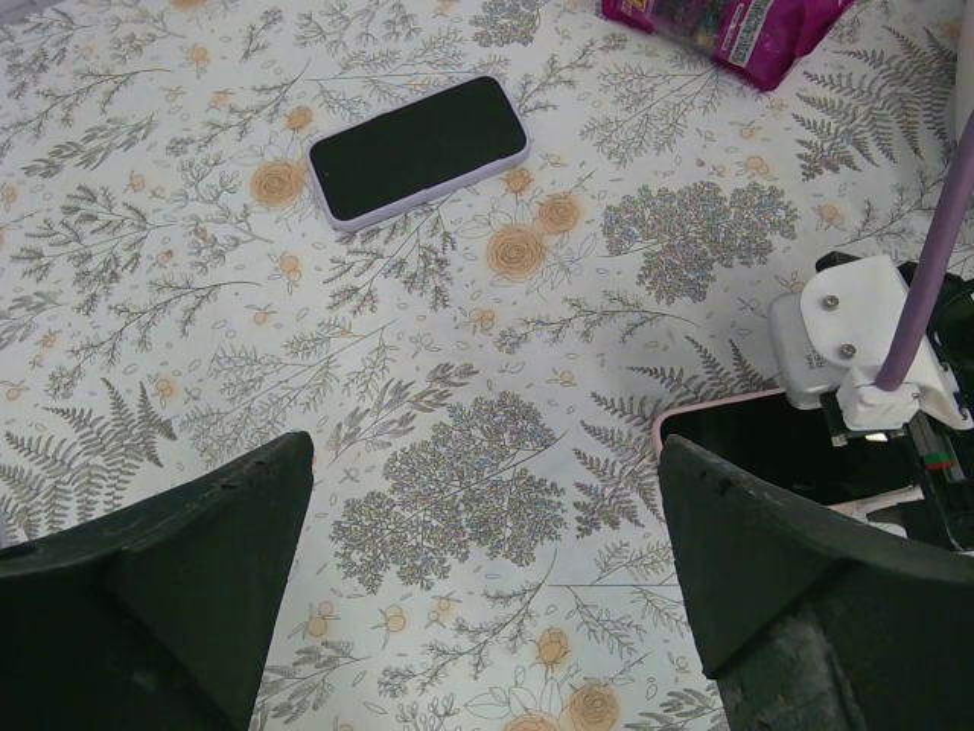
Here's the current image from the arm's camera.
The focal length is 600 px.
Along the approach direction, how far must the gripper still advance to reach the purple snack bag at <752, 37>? 13.5 in
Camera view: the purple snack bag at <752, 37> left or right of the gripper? right
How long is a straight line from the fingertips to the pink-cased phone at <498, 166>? 12.3 in
